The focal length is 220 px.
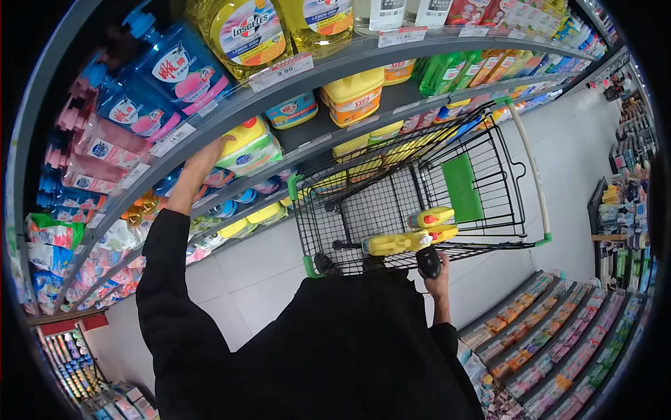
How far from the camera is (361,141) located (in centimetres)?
80.7

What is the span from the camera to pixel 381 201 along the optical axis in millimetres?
1005

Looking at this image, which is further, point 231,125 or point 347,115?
point 347,115

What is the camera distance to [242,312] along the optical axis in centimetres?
140.2

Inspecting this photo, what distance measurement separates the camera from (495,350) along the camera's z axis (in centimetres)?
88.3

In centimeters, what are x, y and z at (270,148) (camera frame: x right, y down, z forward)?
(-16.8, -14.5, 51.2)

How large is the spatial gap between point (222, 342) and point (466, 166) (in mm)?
917

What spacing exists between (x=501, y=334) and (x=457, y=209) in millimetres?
1144

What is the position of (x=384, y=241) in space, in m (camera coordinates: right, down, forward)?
(0.174, 0.130, 0.774)

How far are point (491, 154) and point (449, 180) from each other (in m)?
0.232

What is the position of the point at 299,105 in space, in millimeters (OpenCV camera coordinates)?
(-99, -268, 521)

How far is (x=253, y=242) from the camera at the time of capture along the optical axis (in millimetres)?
1366

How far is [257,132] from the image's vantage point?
1.454 ft

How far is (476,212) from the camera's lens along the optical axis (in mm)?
719

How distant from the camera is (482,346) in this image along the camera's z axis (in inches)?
39.05

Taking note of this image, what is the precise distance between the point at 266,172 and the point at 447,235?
72.0 centimetres

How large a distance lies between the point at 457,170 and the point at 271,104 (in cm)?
74.1

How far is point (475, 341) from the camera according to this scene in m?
1.058

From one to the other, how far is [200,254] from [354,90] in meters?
1.405
